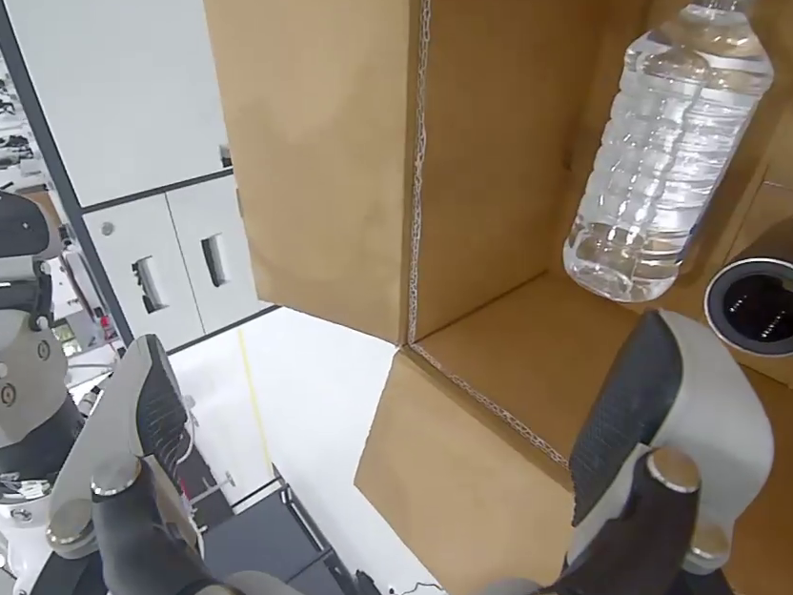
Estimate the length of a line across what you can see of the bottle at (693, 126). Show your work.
True span ≈ 6.6 cm
Opposite edges: (620, 90), (736, 147)
Span in the image = √((736 - 620)² + (147 - 90)²) = 129 px
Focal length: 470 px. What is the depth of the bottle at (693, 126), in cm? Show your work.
Depth = focal length × true span / span in the image = 470 × 6.6 / 129 = 24.0 cm
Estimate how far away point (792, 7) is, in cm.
21.4
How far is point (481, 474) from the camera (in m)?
0.263
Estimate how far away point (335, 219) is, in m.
0.291
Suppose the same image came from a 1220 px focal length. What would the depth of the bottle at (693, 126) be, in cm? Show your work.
Depth = focal length × true span / span in the image = 1220 × 6.6 / 129 = 62.4 cm
